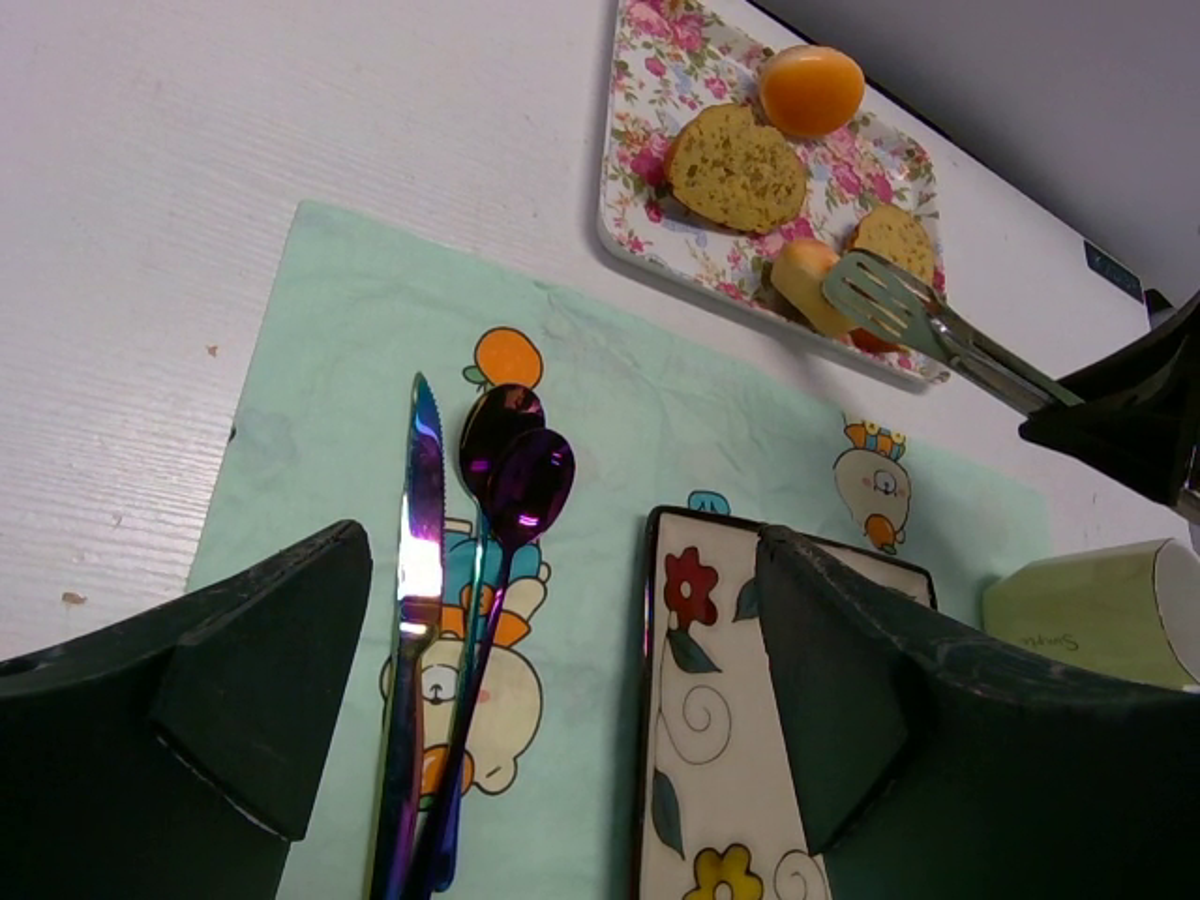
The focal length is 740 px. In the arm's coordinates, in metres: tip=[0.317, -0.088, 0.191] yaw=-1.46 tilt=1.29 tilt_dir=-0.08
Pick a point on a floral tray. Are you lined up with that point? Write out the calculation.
Floral tray: pixel (681, 60)
Spot straight below the gripper: (341, 628)
Gap right in the picture ≈ 0.170 m
Gap up in the picture ≈ 0.371 m
Picture right, in the arm's axes = (cos(yaw), sin(yaw)) = (cos(-1.46), sin(-1.46)) = (0.111, -0.994)
Picture up, in the arm's axes = (-sin(yaw), cos(yaw)) = (0.994, 0.111)
Move = gap right × picture right + gap up × picture up = 0.170 × (0.111, -0.994) + 0.371 × (0.994, 0.111) = (0.388, -0.128) m
New position = tip + move = (0.317, -0.088) + (0.388, -0.128) = (0.705, -0.216) m
Length of the move = √(0.388² + (-0.128)²) = 0.409 m
Lined up (within 0.02 m)? 0.409 ≥ 0.02, so no
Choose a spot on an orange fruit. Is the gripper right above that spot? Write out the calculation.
Orange fruit: pixel (810, 85)
Spot straight below the gripper: (341, 628)
Gap right in the picture ≈ 0.244 m
Gap up in the picture ≈ 0.356 m
Picture right, in the arm's axes = (cos(yaw), sin(yaw)) = (cos(-1.46), sin(-1.46)) = (0.111, -0.994)
Picture up, in the arm's axes = (-sin(yaw), cos(yaw)) = (0.994, 0.111)
Move = gap right × picture right + gap up × picture up = 0.244 × (0.111, -0.994) + 0.356 × (0.994, 0.111) = (0.381, -0.203) m
New position = tip + move = (0.317, -0.088) + (0.381, -0.203) = (0.698, -0.291) m
Length of the move = √(0.381² + (-0.203)²) = 0.432 m
Lined up (within 0.02 m)? 0.432 ≥ 0.02, so no
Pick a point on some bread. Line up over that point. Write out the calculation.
Bread: pixel (735, 173)
Spot straight below the gripper: (341, 628)
Gap right in the picture ≈ 0.184 m
Gap up in the picture ≈ 0.267 m
Picture right, in the arm's axes = (cos(yaw), sin(yaw)) = (cos(-1.46), sin(-1.46)) = (0.111, -0.994)
Picture up, in the arm's axes = (-sin(yaw), cos(yaw)) = (0.994, 0.111)
Move = gap right × picture right + gap up × picture up = 0.184 × (0.111, -0.994) + 0.267 × (0.994, 0.111) = (0.286, -0.153) m
New position = tip + move = (0.317, -0.088) + (0.286, -0.153) = (0.603, -0.241) m
Length of the move = √(0.286² + (-0.153)²) = 0.324 m
Lined up already (within 0.02 m)? 0.324 ≥ 0.02, so no
